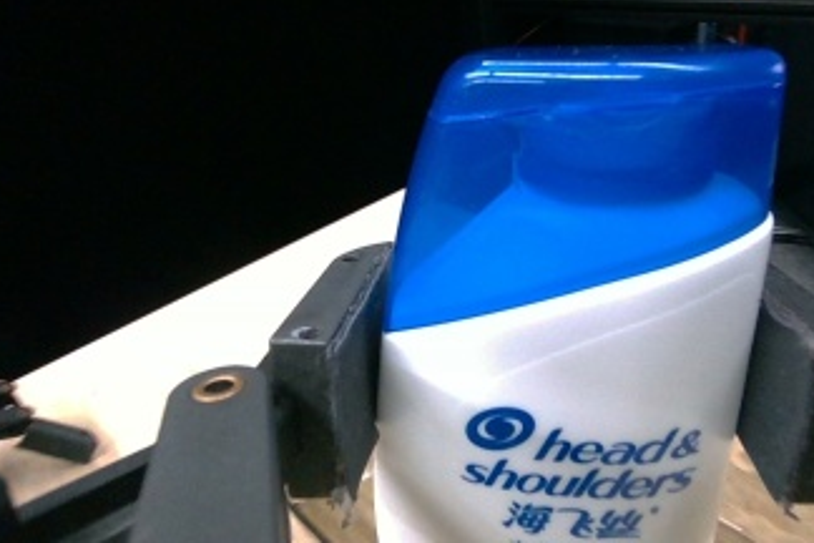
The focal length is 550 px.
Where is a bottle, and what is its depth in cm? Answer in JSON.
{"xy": [576, 318], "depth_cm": 7.2}
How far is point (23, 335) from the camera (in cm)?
76.0
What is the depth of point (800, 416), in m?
0.071
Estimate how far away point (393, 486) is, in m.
0.086
